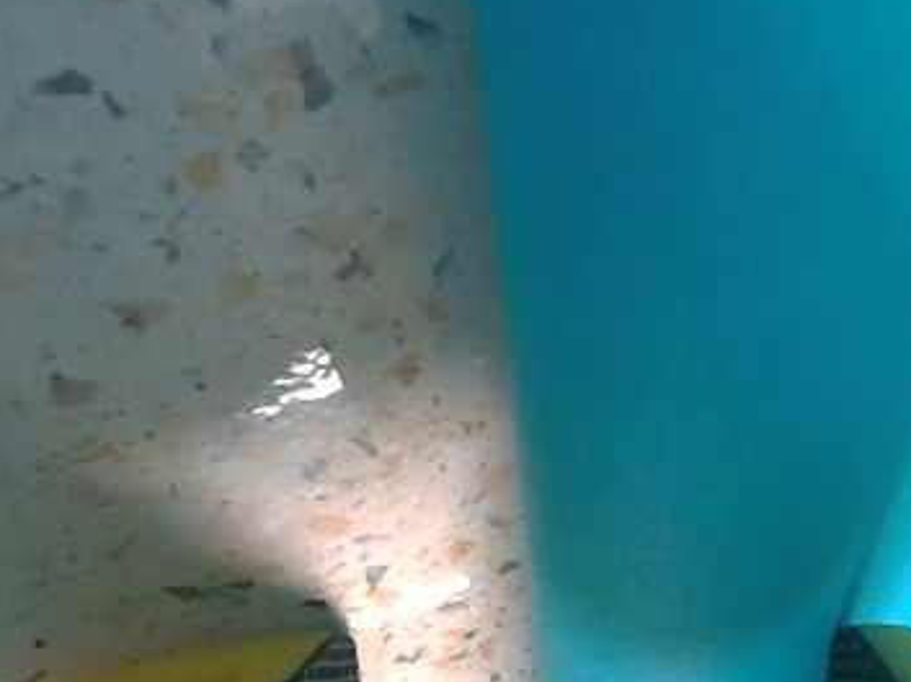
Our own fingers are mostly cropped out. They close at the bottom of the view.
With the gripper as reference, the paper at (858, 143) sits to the right.
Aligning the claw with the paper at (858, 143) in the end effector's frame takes 0.8 in to the right and 1.9 in up.
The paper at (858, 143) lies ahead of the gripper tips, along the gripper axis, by 0.4 in.
